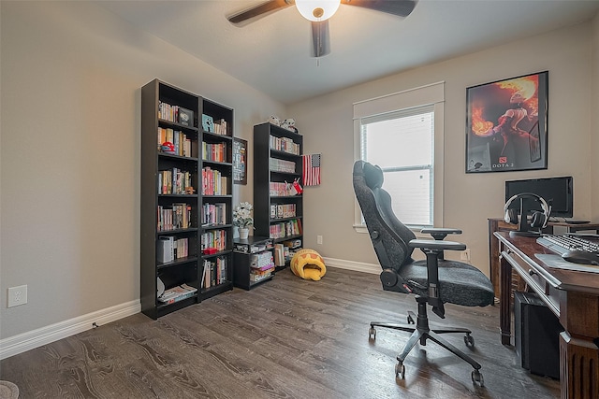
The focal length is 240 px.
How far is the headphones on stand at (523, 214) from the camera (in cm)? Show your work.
Opposite edges: (504, 213), (550, 213)
Actual size ≈ 29.6 cm
Size in the image = 550 - 504 = 46 px
Depth = focal length × actual size / size in the image = 240 × 29.6 / 46 = 154.4 cm
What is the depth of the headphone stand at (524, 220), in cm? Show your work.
Opposite edges: (509, 215), (544, 216)
Actual size ≈ 23.4 cm
Size in the image = √((544 - 509)² + (216 - 215)²) = 35 px
Depth = focal length × actual size / size in the image = 240 × 23.4 / 35 = 160.5 cm
